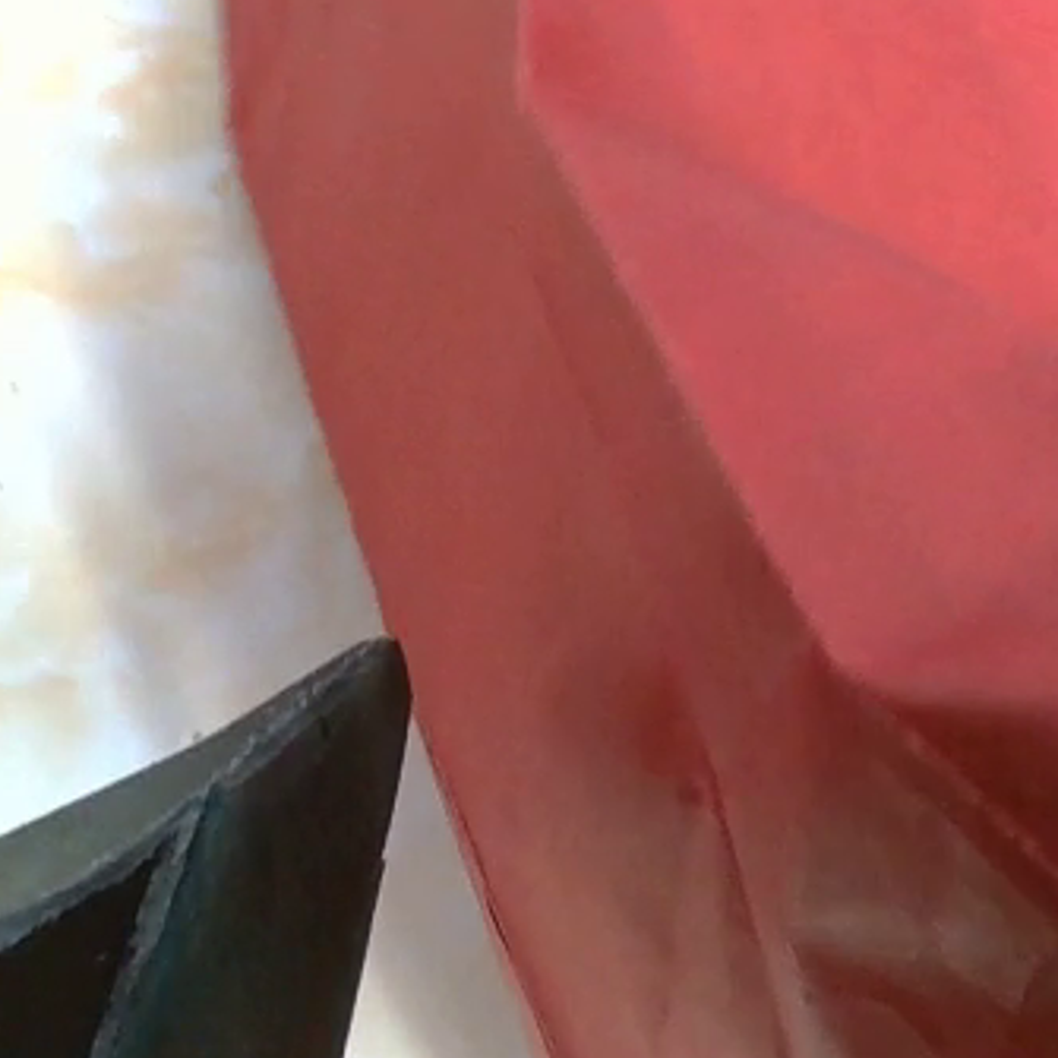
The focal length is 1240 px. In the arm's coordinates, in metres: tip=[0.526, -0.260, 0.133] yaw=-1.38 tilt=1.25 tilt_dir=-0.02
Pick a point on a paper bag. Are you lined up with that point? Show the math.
Paper bag: pixel (870, 121)
Going straight down, the gripper lands at: (601, 712)
Error right in the picture ≈ 0.019 m
Error up in the picture ≈ 0.080 m
Picture right, in the arm's axes = (cos(yaw), sin(yaw)) = (cos(-1.38), sin(-1.38)) = (0.190, -0.982)
Picture up, in the arm's axes = (-sin(yaw), cos(yaw)) = (0.982, 0.190)
Move = error right × picture right + error up × picture up = 0.019 × (0.190, -0.982) + 0.080 × (0.982, 0.190) = (0.082, -0.003) m
Target = tip + move = (0.526, -0.260) + (0.082, -0.003) = (0.608, -0.263) m
Distance to move = √(0.082² + (-0.003)²) = 0.082 m
Lined up (within 0.02 m)? 0.082 ≥ 0.02, so no
